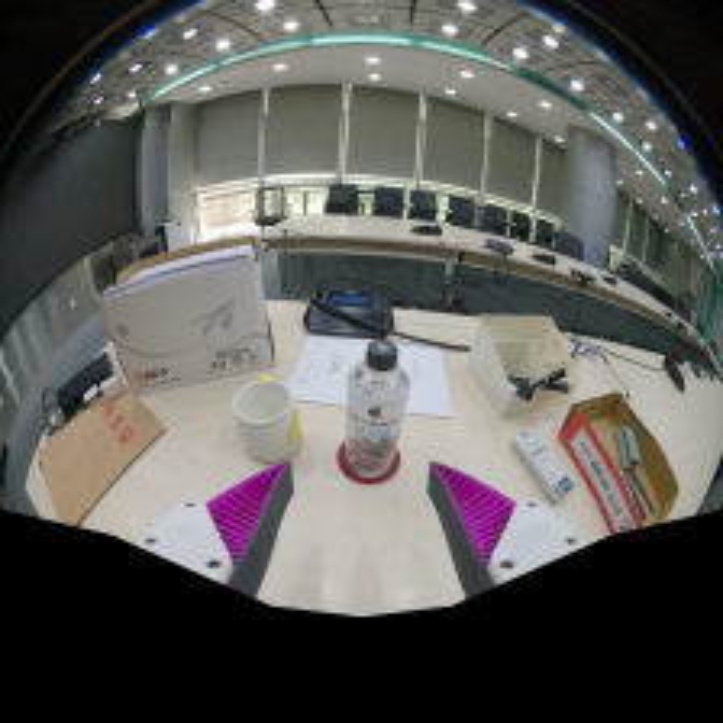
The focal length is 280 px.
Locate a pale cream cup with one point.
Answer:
[263, 414]

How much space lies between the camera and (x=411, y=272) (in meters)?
2.048

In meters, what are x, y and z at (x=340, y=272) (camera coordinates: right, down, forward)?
(-0.169, -0.646, 2.021)

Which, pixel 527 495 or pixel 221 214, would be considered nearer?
pixel 527 495

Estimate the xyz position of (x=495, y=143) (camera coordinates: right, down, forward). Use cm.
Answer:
(252.9, -413.9, 367.0)

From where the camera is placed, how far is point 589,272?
1763mm

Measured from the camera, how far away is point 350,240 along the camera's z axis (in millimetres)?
1608

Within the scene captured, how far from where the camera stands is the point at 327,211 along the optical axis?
400.6 cm

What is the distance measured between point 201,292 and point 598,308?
2.929 m

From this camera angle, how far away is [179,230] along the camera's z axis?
3.108 metres

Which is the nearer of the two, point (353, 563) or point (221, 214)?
point (353, 563)

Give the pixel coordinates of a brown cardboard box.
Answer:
(95,453)

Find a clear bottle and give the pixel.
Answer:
[376,414]

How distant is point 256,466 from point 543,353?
1.935 ft

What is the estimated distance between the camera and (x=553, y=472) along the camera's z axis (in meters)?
0.332

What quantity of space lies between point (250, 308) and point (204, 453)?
0.248 meters

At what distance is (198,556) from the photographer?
58 millimetres

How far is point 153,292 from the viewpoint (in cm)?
34.8

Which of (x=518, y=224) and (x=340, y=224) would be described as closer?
(x=340, y=224)

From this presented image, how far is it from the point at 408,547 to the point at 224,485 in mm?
255
